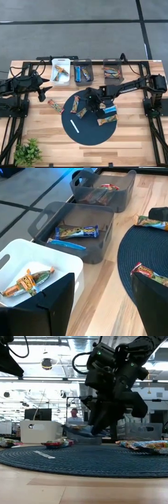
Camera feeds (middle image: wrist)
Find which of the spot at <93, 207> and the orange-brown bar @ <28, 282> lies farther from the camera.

I'd go with the spot at <93, 207>.

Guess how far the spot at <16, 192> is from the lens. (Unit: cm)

Its depth is about 251.8 centimeters.

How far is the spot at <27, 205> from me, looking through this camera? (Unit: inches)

I'd estimate 86.7 inches.

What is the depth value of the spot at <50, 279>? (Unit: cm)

36.6 centimeters, roughly.

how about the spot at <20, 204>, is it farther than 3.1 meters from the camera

No.

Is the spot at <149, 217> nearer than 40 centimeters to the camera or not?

Yes.

